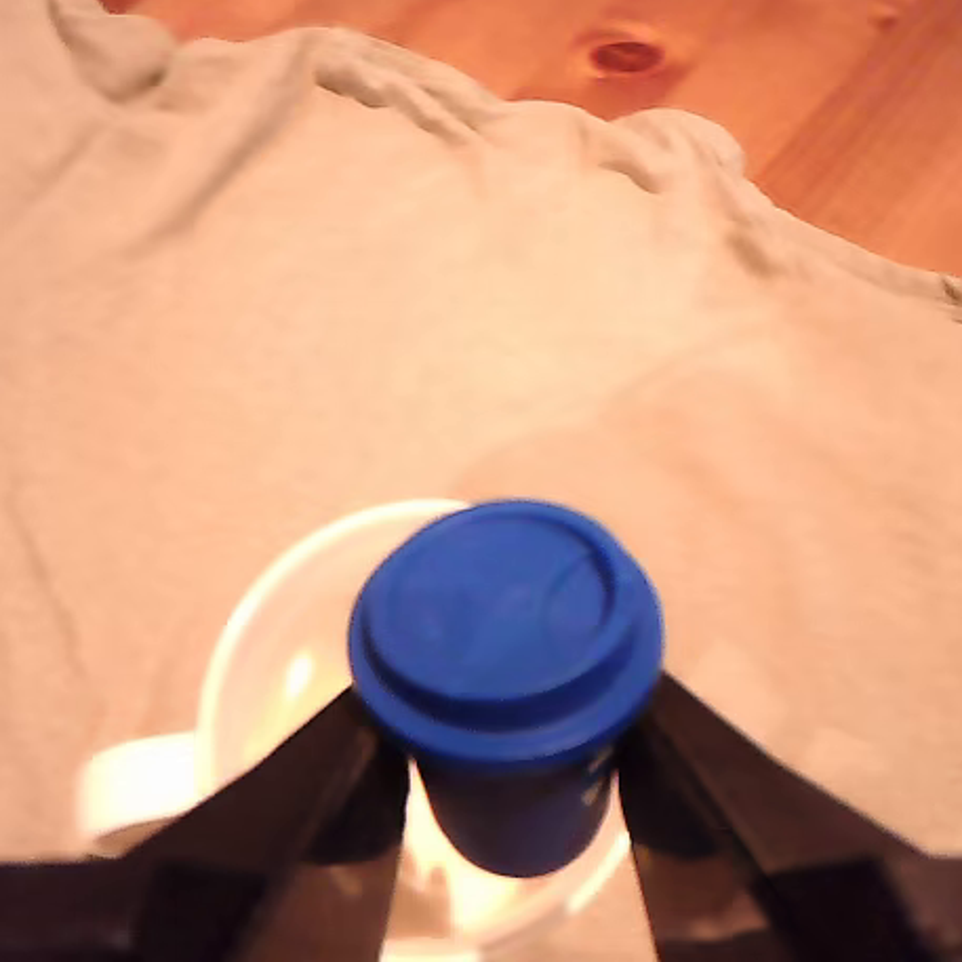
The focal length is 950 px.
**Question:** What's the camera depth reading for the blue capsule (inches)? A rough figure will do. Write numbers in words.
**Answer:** Four inches.

